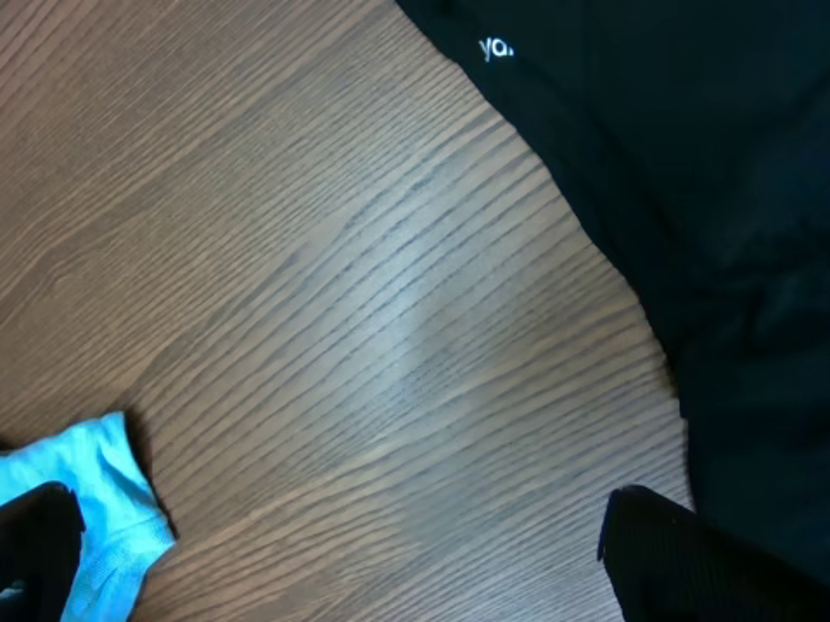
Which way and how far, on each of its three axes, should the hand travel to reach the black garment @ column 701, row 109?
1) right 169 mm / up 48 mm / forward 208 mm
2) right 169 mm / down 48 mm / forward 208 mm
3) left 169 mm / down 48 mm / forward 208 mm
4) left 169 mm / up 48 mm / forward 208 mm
1)

